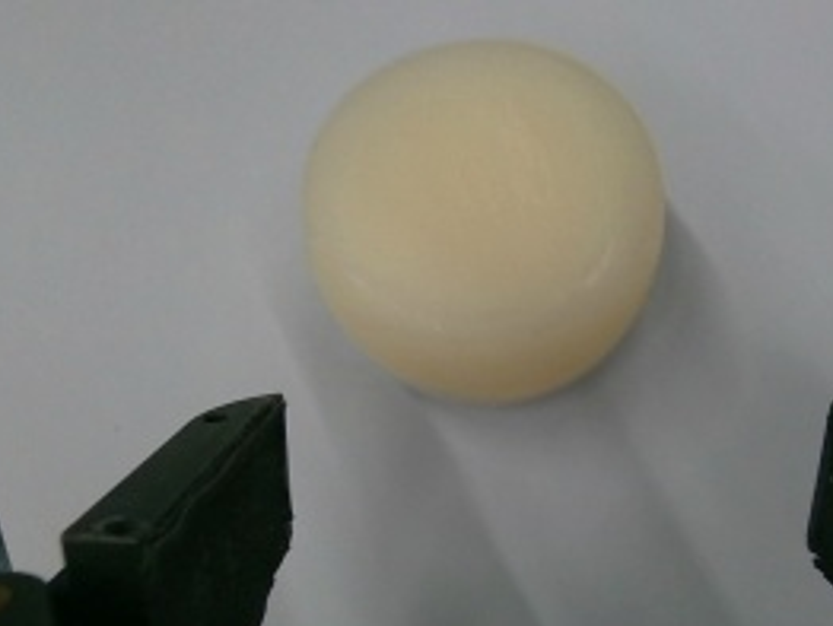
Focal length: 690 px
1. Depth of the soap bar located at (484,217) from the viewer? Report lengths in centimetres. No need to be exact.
11 centimetres
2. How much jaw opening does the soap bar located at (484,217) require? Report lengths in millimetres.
61 millimetres
